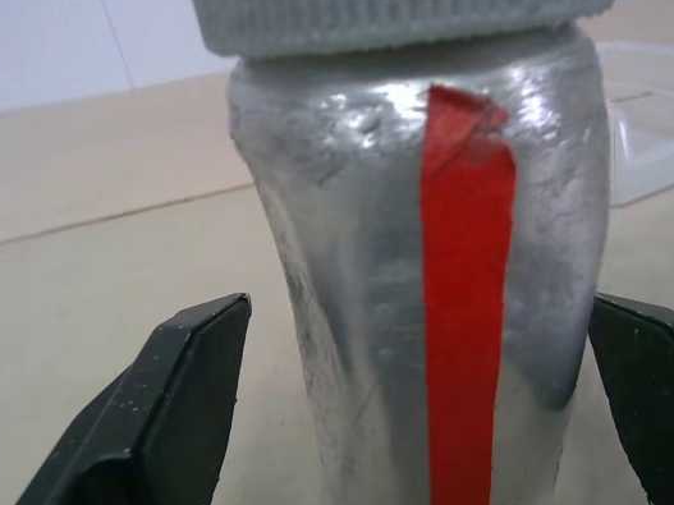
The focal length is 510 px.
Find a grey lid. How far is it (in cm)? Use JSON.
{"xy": [250, 14], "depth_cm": 5.2}
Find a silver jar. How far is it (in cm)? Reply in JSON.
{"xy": [326, 128], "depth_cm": 5.4}
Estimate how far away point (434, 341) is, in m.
0.061
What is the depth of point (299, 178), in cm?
5.8
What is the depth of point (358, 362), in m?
0.066
